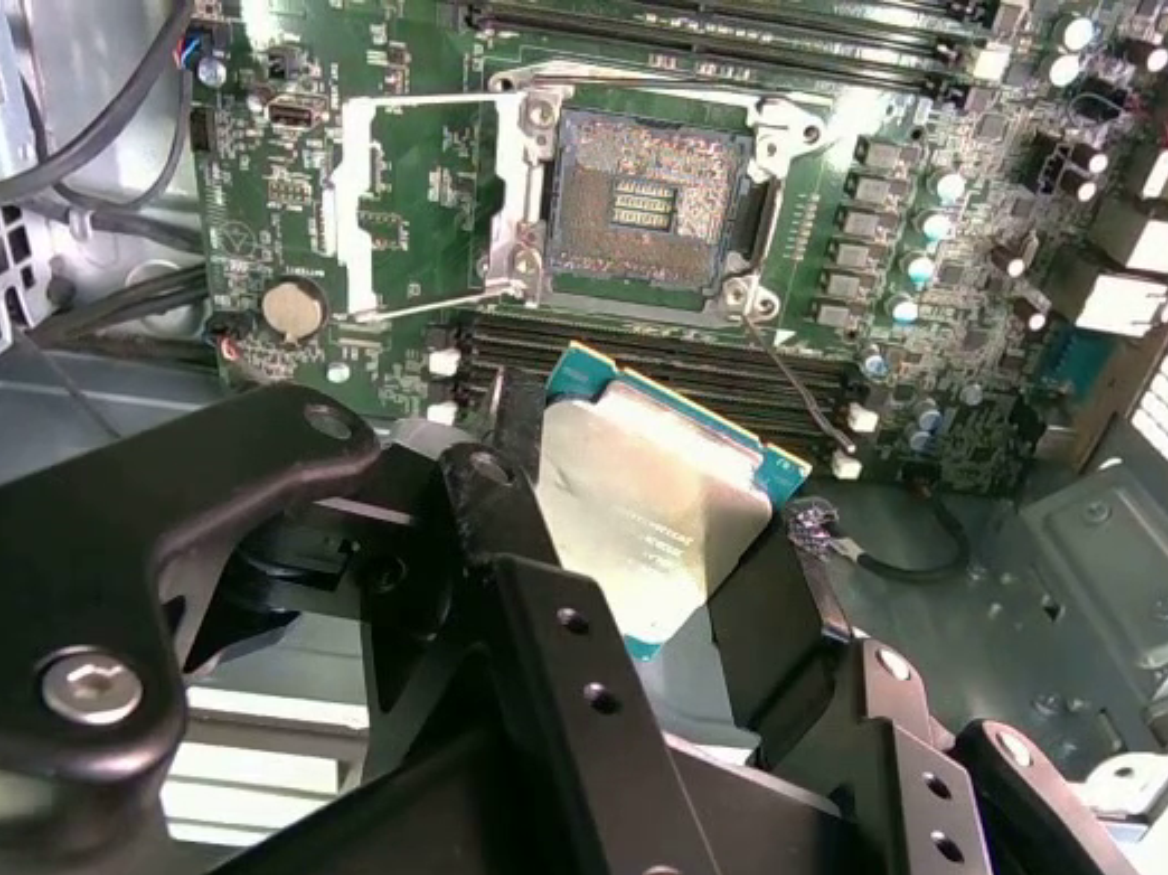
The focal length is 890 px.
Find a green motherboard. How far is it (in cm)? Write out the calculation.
Pixel: (450, 189)
Edge pixels: (209, 247), (1086, 247)
Span in pixels = 1086 − 209 = 877 px
Real span ≈ 28.7 cm
Distance from the camera = focal length × real span ÷ span in pixels = 890 × 28.7 ÷ 877 = 29.1 cm
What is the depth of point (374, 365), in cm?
31.9
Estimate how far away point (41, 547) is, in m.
0.072
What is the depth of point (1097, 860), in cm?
9.3
